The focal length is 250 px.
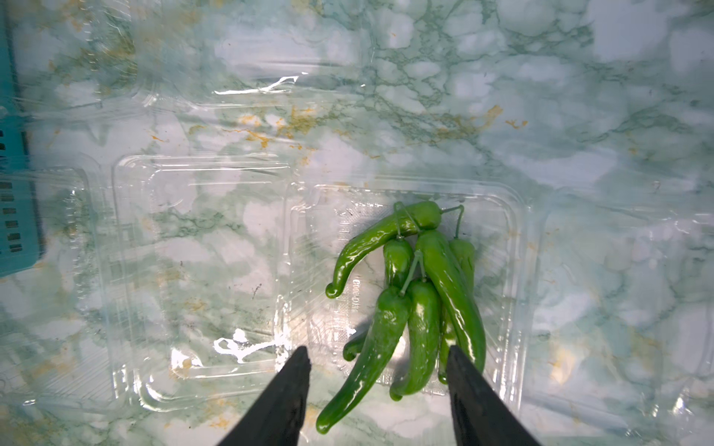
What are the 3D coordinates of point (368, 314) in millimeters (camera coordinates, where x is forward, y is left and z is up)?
(194, -1, -69)

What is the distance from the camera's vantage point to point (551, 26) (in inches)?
6.43

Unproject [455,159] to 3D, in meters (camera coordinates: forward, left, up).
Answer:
(0.177, -0.062, 0.039)

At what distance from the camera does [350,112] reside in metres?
0.185

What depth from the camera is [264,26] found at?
0.618 feet

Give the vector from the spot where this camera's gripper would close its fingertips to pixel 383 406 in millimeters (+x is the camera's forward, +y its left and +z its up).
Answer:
(103, -11, -89)

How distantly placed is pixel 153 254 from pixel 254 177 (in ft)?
0.376

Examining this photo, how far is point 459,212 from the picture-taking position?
180 millimetres

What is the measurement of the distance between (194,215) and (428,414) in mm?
241

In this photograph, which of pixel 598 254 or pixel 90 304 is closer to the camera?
pixel 598 254

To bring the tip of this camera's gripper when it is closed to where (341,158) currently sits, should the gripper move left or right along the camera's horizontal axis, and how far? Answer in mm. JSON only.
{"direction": "left", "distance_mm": 21}

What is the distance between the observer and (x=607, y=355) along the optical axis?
6.83 inches

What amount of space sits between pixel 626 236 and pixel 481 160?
106 mm

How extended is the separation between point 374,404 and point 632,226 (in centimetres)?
21.9

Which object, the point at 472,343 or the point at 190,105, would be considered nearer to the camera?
the point at 472,343

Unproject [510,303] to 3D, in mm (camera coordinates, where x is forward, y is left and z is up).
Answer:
(180, -102, -57)

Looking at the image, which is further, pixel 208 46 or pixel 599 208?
pixel 208 46

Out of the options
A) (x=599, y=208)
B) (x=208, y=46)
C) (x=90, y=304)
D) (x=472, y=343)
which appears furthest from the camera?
(x=90, y=304)

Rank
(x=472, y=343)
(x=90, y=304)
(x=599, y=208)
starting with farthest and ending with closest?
(x=90, y=304) → (x=599, y=208) → (x=472, y=343)

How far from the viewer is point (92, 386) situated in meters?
0.235

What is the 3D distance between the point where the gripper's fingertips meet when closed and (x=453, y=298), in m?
0.072

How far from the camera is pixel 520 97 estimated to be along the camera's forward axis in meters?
0.169

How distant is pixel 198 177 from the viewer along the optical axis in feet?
0.672

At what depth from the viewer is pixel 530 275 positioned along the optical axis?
0.176m

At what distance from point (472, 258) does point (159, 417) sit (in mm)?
303

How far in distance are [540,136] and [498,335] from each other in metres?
0.133

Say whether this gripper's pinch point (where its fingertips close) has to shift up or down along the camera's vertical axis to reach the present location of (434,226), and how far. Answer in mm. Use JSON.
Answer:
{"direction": "up", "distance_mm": 46}
